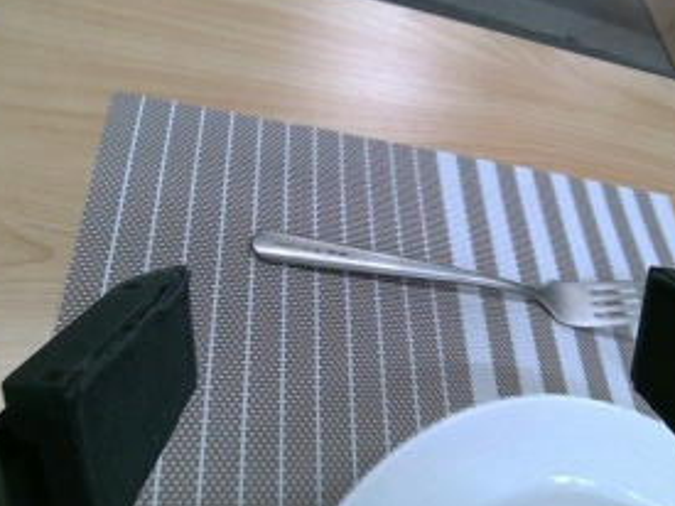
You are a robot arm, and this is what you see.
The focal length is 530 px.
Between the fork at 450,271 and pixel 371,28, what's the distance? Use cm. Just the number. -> 16.3
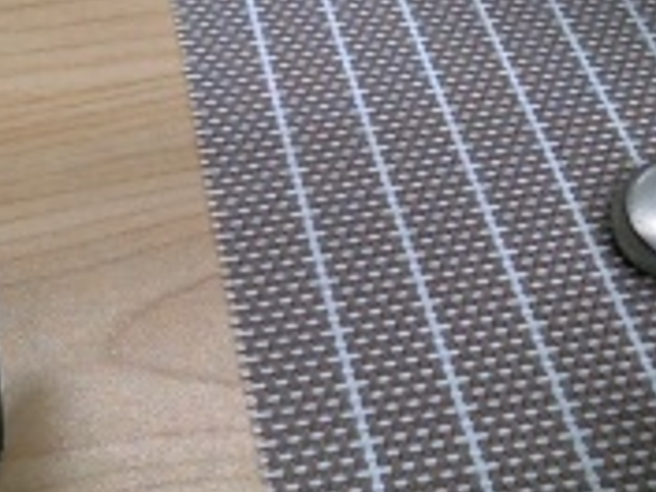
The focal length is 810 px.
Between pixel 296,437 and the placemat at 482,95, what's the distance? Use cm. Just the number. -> 6.3
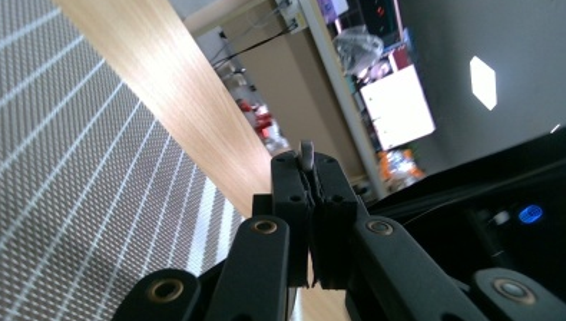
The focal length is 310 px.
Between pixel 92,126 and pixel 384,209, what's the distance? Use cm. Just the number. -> 153.9
